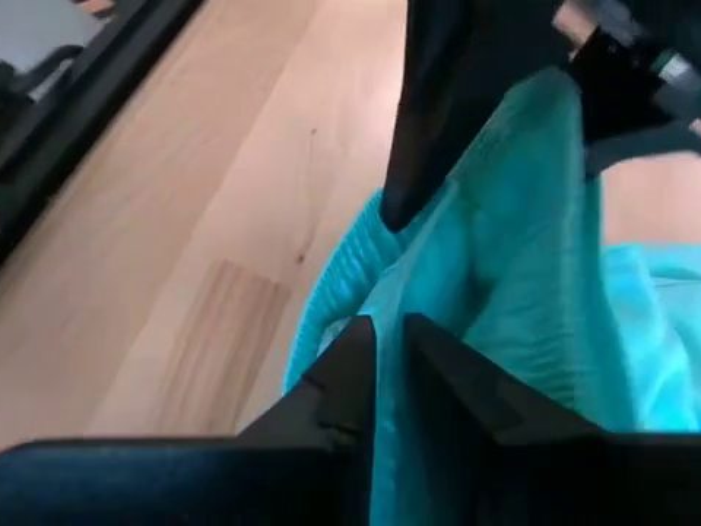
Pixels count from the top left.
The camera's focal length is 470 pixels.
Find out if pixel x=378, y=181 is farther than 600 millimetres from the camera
no
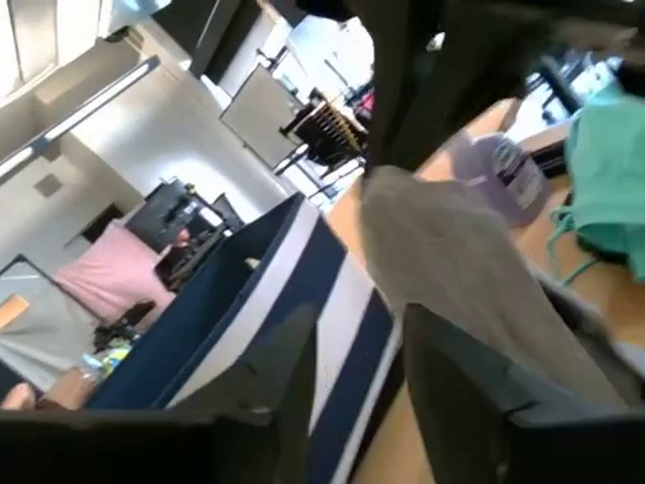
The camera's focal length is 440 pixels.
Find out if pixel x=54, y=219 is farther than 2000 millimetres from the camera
yes
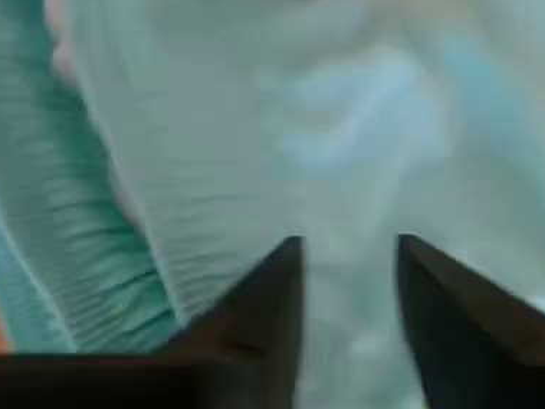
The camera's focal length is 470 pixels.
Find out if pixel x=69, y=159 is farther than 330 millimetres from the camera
no
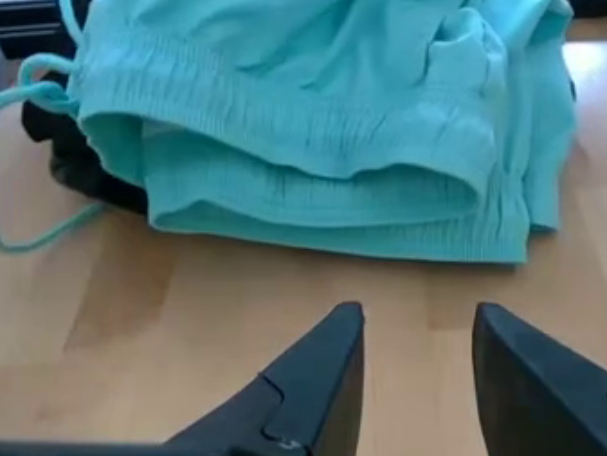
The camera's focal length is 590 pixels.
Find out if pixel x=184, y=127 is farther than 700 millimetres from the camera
no
